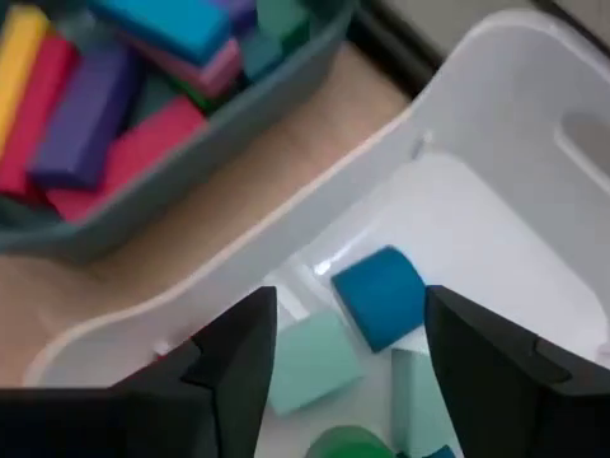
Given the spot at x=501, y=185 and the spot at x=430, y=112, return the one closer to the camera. the spot at x=430, y=112
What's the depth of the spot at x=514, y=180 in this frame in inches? about 7.1 in
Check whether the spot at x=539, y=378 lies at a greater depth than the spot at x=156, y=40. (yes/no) no
